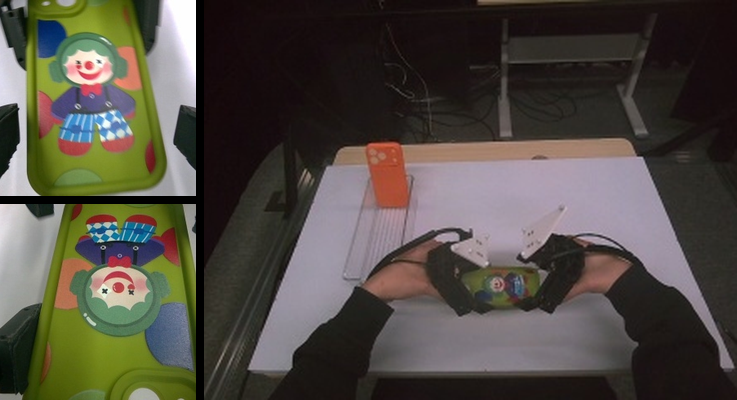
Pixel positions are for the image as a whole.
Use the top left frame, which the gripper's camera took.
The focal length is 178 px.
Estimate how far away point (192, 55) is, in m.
0.199
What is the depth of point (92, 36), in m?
0.119
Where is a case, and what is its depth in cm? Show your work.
Location: (94, 167)
Opposite edges: (27, 98), (153, 97)
Size in the image = √((153 − 27)² + (98 − 97)²) = 126 px
Real size ≈ 7.2 cm
Distance from the camera = focal length × real size ÷ size in the image = 178 × 7.2 ÷ 126 = 10.2 cm
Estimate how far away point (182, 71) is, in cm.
19.3
